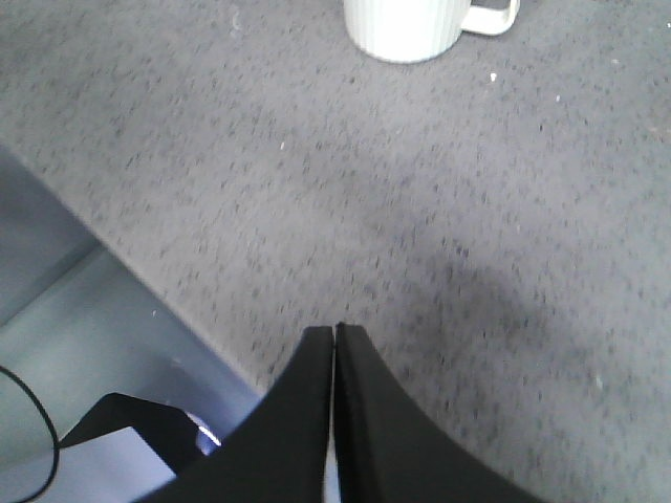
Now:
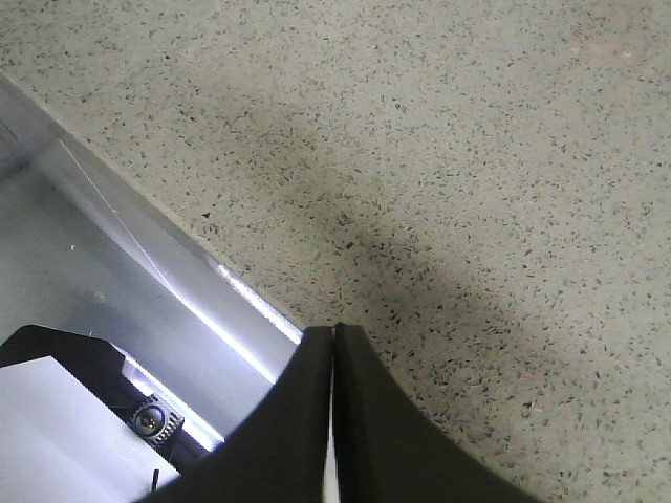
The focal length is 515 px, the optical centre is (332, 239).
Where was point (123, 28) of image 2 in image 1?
[197, 181]
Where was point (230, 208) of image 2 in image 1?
hidden
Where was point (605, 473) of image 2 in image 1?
out of view
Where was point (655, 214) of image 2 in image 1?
out of view
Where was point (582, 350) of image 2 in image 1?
out of view
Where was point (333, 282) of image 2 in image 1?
hidden
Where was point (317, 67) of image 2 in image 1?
[380, 213]
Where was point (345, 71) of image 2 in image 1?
[408, 217]
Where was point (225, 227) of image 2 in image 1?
hidden
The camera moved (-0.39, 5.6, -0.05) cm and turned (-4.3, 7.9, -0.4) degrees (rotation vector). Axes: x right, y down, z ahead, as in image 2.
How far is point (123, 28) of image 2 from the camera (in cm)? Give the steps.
Match in image 1: (197, 181)
Lens distortion: small
With the camera's turn undone = (197, 181) rotated by (4.3, -7.9, 0.4) degrees = (116, 136)
Parallax in y = 136 - 28 = 108 px
Pixels from centre = 136 - 239 = -103 px
Depth = (focal length × move down - pixels from centre × move ahead) / parallax = (515 × 5.6 - (-103) × (-0.05)) / 108 = (2884 - 5.15) / 108 = 2878.85 / 108 = 26.7 cm
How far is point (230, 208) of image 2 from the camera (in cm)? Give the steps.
Match in image 1: hidden, so can't triangulate
Depth ≈ 23.7 cm
